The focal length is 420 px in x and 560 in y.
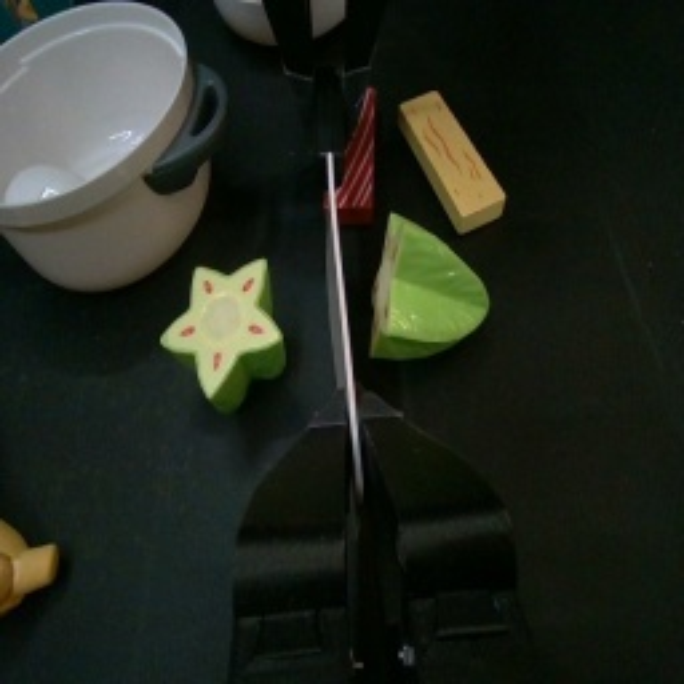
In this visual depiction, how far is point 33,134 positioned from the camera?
8.48 inches

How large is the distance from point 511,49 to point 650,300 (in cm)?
14.6

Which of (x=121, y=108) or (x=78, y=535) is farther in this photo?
(x=121, y=108)

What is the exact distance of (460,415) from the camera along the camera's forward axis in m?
0.17

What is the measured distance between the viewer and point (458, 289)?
6.50 inches

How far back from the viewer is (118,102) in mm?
230

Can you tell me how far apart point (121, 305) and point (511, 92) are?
0.757ft

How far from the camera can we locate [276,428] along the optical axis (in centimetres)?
17.4

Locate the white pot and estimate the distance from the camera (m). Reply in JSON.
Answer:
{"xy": [94, 148], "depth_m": 0.230}

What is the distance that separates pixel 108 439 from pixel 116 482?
0.052 ft

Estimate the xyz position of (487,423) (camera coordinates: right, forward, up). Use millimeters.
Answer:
(58, 167, -23)

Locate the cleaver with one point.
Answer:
(335, 295)

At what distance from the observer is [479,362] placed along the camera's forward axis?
0.583 feet

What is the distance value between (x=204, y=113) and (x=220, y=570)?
0.15m

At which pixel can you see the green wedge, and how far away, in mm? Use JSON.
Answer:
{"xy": [428, 289], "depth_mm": 165}

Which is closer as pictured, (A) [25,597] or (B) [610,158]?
(A) [25,597]

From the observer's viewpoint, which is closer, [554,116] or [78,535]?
[78,535]

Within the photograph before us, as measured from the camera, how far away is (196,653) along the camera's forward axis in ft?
0.47

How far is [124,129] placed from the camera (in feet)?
0.76

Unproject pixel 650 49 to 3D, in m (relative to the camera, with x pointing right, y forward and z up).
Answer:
(0.182, 0.246, 0.131)
